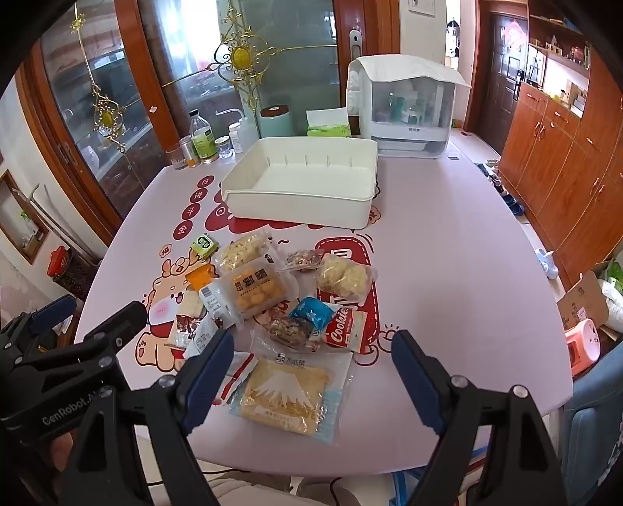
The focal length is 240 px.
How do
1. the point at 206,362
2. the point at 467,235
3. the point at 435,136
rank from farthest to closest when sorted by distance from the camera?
the point at 435,136 → the point at 467,235 → the point at 206,362

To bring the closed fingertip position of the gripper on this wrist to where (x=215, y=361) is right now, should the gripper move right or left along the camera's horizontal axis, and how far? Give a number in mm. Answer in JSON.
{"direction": "left", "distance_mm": 44}

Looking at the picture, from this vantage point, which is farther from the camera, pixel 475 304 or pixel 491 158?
pixel 491 158

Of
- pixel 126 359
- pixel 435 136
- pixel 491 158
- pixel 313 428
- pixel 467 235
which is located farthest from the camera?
pixel 491 158

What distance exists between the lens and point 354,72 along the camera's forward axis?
494 mm

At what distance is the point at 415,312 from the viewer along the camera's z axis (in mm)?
346

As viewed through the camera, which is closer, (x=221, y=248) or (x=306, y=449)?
(x=306, y=449)

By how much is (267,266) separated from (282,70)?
2.073ft

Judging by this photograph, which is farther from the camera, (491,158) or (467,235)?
(491,158)

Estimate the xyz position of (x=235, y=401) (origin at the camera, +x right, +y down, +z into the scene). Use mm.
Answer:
(-108, 187, 282)

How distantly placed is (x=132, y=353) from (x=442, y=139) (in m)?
0.899

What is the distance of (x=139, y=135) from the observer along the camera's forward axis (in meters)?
1.269

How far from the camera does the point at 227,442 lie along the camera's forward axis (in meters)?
0.256

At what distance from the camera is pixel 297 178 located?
57.4 cm

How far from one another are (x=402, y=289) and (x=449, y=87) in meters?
0.537

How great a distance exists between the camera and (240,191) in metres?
0.426

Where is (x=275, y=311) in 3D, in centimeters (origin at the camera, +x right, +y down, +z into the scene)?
(-5.9, 7.0, 37.1)

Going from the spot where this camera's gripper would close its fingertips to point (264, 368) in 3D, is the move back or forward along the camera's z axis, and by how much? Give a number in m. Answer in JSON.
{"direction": "forward", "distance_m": 0.161}

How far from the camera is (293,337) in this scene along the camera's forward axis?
1.044ft

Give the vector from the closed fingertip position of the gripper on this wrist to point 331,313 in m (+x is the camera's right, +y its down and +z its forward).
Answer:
(0.024, 0.024, 0.187)

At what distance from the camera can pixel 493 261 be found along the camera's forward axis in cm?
38.1

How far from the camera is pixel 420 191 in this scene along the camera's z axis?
0.510 meters

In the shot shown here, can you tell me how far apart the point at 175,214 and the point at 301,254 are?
40.5 centimetres

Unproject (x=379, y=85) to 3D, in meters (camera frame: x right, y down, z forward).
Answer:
(0.161, -0.442, 0.435)

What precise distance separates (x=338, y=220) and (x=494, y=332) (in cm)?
35.1

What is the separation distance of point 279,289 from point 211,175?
50.0cm

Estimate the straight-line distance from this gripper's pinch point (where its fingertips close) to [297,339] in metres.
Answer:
0.201
